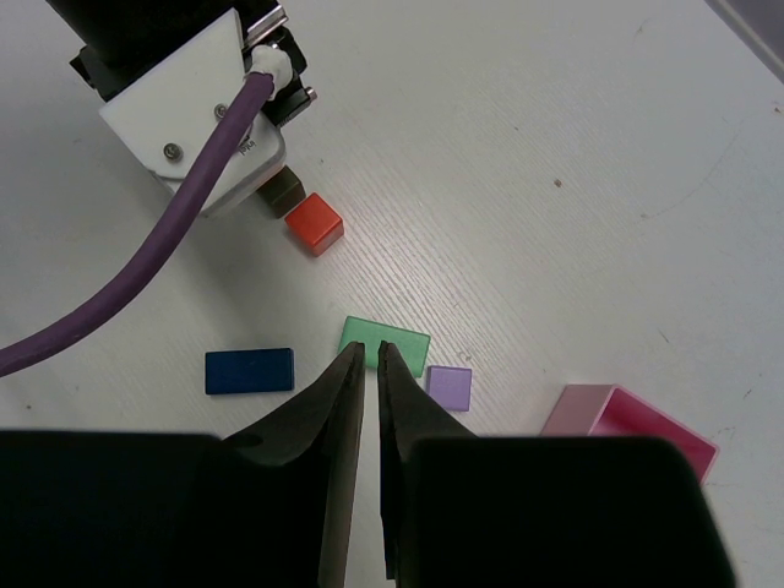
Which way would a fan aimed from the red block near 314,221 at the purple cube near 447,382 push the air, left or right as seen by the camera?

Right.

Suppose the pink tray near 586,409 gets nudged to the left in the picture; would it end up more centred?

Yes.

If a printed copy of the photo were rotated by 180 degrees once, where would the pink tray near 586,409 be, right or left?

Left.

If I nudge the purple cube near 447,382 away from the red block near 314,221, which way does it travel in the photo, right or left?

Right.

